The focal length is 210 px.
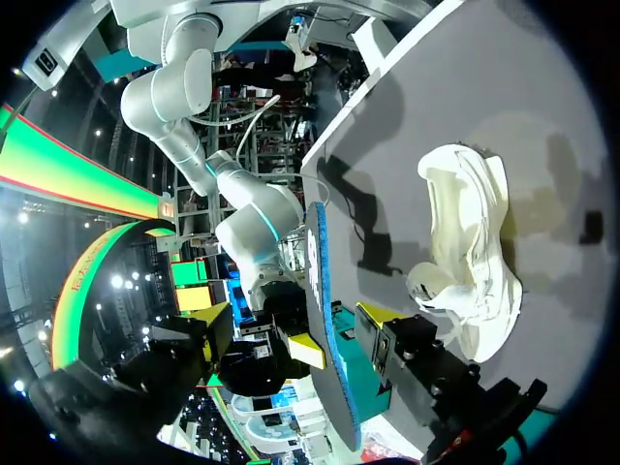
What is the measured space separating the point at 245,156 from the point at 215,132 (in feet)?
1.625

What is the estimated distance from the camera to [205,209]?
209.7 cm

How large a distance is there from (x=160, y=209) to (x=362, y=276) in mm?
7033

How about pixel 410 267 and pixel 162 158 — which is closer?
pixel 410 267

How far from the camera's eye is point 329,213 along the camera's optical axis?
2.416ft

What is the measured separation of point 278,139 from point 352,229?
90.85 inches

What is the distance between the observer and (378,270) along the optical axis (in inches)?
18.88

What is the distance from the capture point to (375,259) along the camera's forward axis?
0.487 meters

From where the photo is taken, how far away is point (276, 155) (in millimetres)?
2481

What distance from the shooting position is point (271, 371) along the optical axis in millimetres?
1162

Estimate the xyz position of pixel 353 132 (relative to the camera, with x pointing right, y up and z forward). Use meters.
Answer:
(0.138, 0.273, 0.506)

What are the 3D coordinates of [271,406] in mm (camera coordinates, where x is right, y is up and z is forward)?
(-840, -4727, 3997)

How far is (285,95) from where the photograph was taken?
2429 mm

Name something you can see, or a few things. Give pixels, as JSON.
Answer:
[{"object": "insole", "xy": [322, 339]}]

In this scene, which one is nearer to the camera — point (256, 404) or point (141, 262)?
point (256, 404)

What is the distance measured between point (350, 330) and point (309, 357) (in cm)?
41.1

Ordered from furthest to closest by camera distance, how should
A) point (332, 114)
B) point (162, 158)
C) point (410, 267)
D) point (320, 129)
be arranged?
point (162, 158) → point (320, 129) → point (332, 114) → point (410, 267)

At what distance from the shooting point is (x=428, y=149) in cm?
28.0
